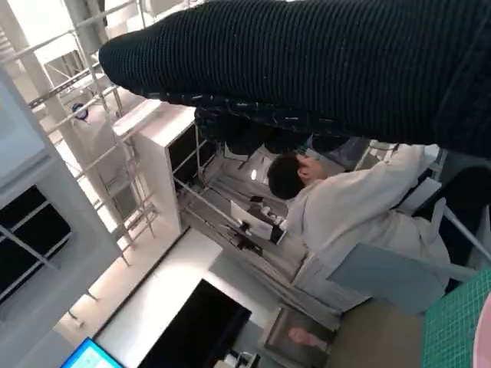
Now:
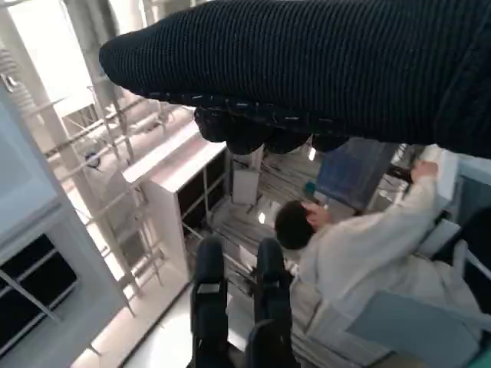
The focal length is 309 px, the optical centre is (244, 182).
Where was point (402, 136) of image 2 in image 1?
on the gripper
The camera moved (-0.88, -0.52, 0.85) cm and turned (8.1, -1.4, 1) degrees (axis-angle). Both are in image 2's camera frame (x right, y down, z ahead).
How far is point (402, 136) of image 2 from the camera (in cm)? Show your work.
In image 1: it moves with the camera, so can't triangulate
Estimated depth: about 6.6 cm
